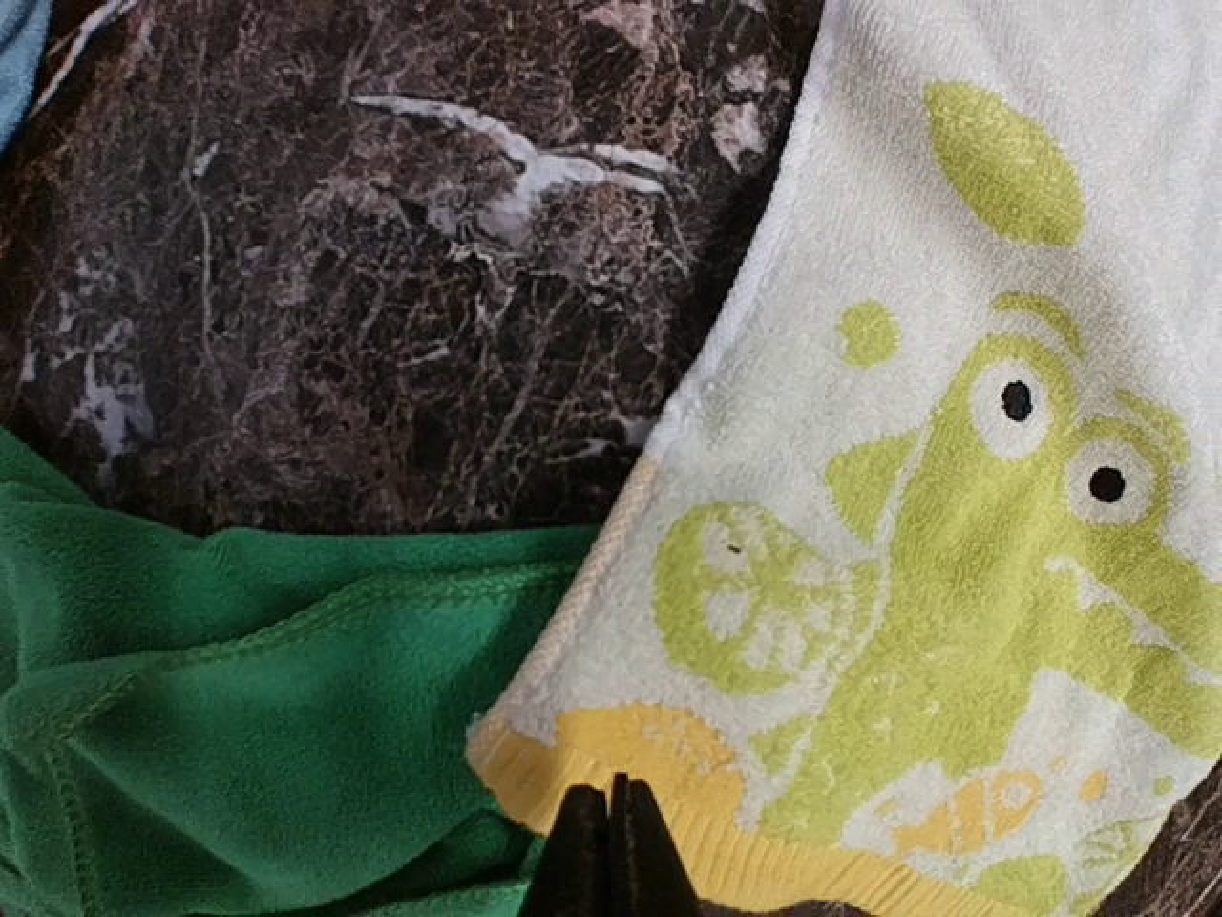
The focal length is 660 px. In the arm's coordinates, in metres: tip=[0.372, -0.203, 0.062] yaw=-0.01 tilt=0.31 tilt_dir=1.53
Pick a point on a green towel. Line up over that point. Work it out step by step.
Green towel: pixel (239, 707)
Where the gripper would land: (608, 744)
Error right in the image ≈ -0.073 m
Error up in the image ≈ 0.004 m
Image right, in the arm's axes = (cos(yaw), sin(yaw)) = (cos(-0.01), sin(-0.01)) = (1.000, -0.010)
Image up, in the arm's axes = (-sin(yaw), cos(yaw)) = (0.010, 1.000)
Move = error right × image right + error up × image up = -0.073 × (1.000, -0.010) + 0.004 × (0.010, 1.000) = (-0.073, 0.005) m
New position = tip + move = (0.372, -0.203) + (-0.073, 0.005) = (0.299, -0.198) m
Length of the move = √((-0.073)² + 0.005²) = 0.073 m
Lined up before moving (within 0.02 m)? 0.073 ≥ 0.02, so no
